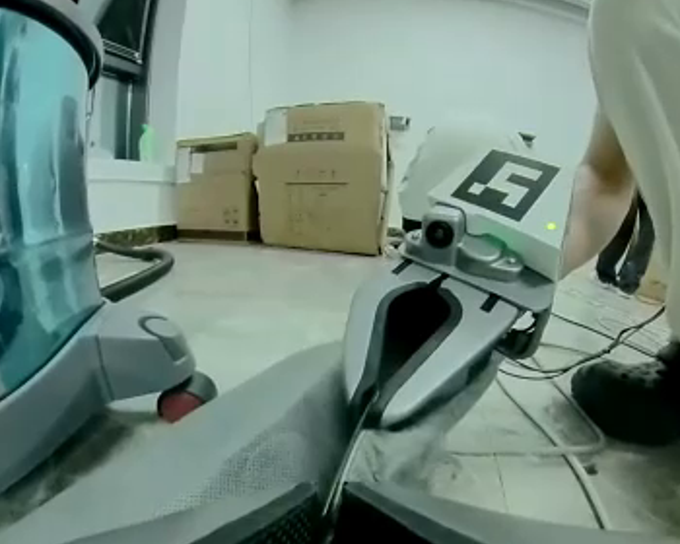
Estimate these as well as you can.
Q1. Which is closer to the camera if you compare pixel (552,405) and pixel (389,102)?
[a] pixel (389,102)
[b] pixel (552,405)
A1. b

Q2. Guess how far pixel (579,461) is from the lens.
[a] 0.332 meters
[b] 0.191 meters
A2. b

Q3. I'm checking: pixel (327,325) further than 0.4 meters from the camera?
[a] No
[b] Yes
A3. b

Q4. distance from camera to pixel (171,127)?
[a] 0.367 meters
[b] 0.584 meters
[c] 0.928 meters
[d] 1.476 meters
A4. d

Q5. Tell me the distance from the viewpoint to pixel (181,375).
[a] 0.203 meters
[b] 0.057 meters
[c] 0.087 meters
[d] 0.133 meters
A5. a

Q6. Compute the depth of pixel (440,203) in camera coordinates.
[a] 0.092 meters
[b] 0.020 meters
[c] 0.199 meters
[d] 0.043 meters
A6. c

